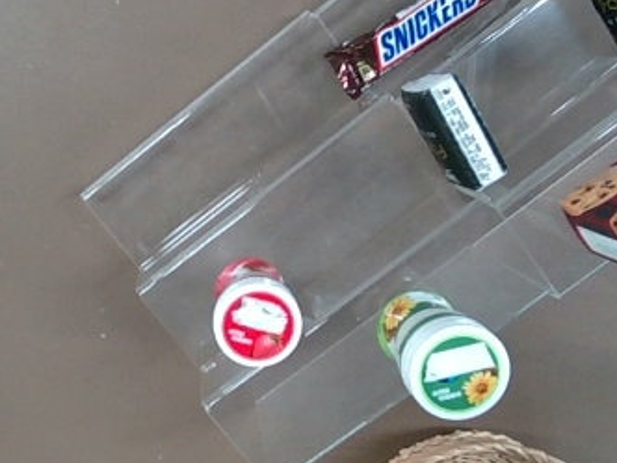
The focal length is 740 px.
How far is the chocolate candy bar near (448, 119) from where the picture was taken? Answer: About 430 millimetres
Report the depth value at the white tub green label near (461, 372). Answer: About 367 millimetres
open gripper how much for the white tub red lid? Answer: About 48 millimetres
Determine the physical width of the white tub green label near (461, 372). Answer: About 35 millimetres
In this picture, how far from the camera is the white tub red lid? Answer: About 401 millimetres
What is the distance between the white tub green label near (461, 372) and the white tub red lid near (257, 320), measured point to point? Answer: About 107 millimetres
